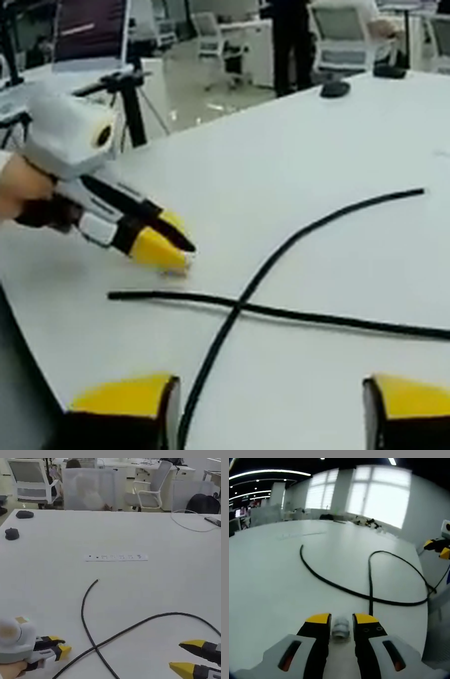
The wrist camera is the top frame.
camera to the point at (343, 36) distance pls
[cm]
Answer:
265.9 cm, roughly.
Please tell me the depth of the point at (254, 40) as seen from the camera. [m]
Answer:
Around 4.246 m.
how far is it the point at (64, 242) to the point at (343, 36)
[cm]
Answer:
Around 275.5 cm.
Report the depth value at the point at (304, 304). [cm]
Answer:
It's about 33.5 cm away.
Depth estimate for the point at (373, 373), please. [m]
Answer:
Maybe 0.258 m.
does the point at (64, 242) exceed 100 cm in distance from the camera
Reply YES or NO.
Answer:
NO.
